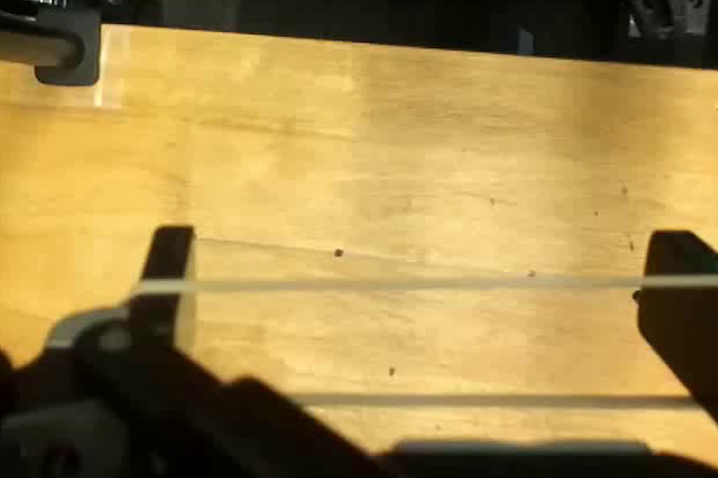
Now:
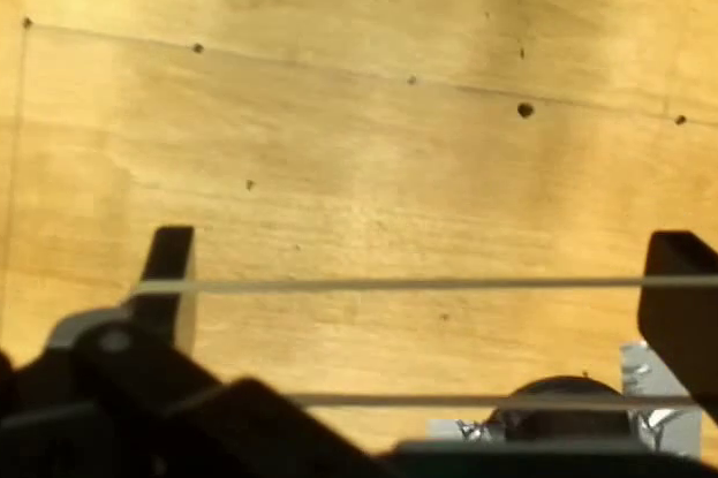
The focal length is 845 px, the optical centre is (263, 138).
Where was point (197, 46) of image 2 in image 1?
[338, 251]
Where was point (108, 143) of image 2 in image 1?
[266, 337]
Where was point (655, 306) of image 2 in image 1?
on the gripper
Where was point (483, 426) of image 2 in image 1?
out of view
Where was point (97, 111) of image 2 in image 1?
[253, 309]
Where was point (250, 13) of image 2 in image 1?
[382, 220]
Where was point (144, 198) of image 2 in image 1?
[298, 384]
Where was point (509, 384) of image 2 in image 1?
out of view
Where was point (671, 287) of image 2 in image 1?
on the gripper
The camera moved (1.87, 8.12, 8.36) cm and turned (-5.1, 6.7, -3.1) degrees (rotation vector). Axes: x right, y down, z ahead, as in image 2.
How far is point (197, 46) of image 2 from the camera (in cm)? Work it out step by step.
Match in image 1: (338, 251)
Lens distortion: small
With the camera's turn undone = (338, 251) rotated by (5.1, -6.7, 3.1) degrees = (235, 176)
Disparity in y = 176 - 46 = 130 px
Pixels from centre = 176 - 138 = 38 px
Depth = (focal length · move down - pixels from centre · move ahead) / disparity = (845 · 8.12 - 38 · 8.36) / 130 = (6861.4 - 317.68) / 130 = 6543.72 / 130 = 50.3 cm
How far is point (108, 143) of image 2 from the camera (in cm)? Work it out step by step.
Match in image 1: (266, 337)
Lens distortion: small
With the camera's turn undone = (266, 337) rotated by (5.1, -6.7, 3.1) degrees = (159, 257)
Disparity in y = 257 - 143 = 114 px
Pixels from centre = 257 - 138 = 119 px
Depth = (focal length · move down - pixels from centre · move ahead) / disparity = (845 · 8.12 - 119 · 8.36) / 114 = (6861.4 - 994.84) / 114 = 5866.56 / 114 = 51.5 cm
